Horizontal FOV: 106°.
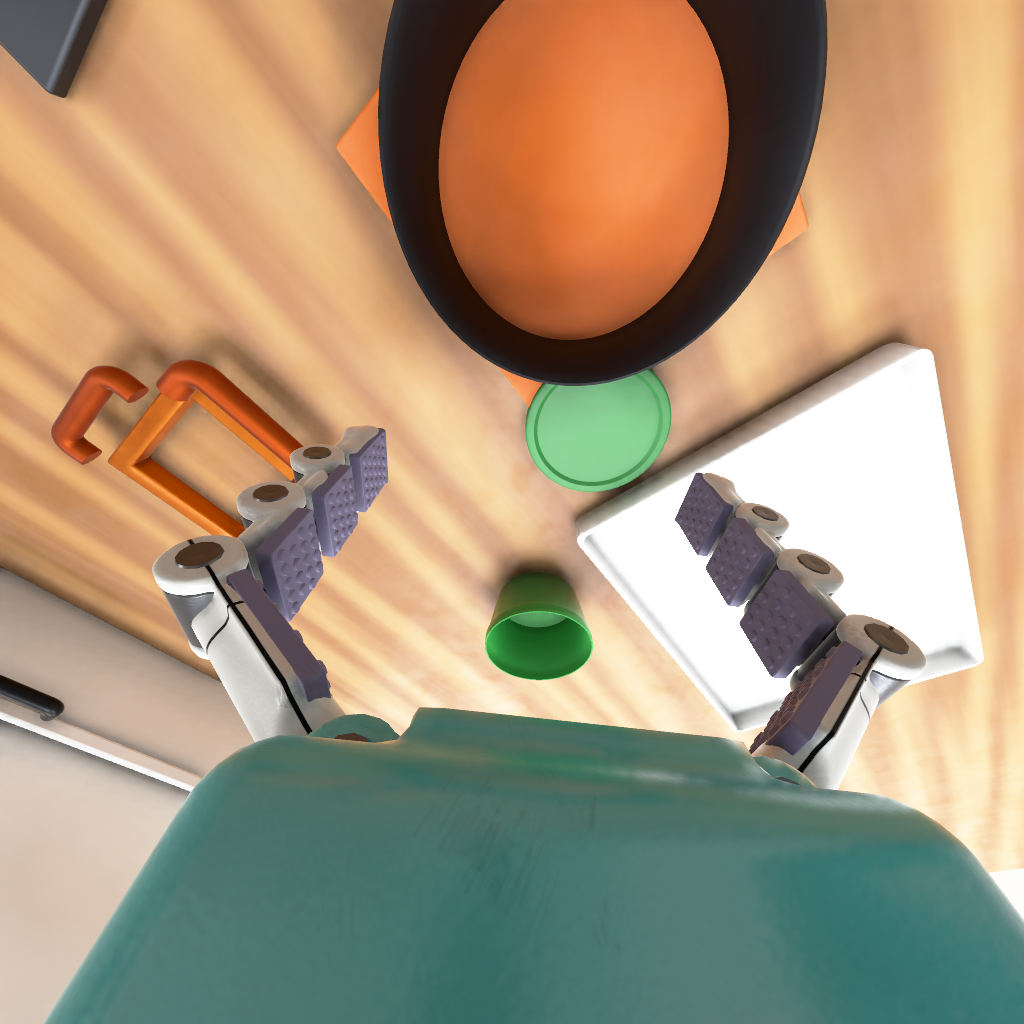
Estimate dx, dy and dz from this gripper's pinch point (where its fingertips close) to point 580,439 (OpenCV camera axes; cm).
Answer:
(3.1, -2.9, 8.1)

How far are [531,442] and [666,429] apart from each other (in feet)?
0.258

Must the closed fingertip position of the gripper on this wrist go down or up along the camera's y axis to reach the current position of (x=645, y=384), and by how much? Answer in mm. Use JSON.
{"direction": "up", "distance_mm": 56}

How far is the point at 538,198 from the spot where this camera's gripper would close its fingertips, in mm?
126

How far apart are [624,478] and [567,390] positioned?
6.7cm

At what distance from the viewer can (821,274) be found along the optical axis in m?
0.186

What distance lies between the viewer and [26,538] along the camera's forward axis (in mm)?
297

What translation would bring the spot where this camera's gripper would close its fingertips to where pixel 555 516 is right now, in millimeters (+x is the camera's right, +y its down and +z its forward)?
(20, 17, 121)

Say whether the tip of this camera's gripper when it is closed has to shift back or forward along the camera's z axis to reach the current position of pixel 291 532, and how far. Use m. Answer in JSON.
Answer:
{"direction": "back", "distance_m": 0.062}

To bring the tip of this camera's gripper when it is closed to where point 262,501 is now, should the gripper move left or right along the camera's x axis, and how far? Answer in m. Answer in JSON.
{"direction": "left", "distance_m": 0.071}

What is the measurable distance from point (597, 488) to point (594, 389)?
2.48 inches

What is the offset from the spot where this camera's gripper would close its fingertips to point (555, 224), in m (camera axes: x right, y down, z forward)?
(0.009, -0.117, 0.025)

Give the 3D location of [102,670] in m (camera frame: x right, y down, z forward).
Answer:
(-0.354, 0.137, 0.331)

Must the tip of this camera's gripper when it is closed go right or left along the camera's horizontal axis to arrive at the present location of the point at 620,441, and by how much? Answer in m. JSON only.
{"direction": "right", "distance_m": 0.055}

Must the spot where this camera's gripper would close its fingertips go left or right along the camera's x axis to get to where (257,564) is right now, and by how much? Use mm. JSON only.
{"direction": "left", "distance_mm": 69}

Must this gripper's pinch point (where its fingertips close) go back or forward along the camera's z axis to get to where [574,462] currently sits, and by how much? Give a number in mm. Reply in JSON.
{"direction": "forward", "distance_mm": 89}

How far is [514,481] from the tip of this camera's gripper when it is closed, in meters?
0.107

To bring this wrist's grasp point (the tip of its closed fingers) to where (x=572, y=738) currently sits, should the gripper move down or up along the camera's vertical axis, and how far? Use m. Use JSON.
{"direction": "down", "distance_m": 0.042}

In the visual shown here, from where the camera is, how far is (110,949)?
27mm

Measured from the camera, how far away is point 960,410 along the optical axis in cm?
21.9
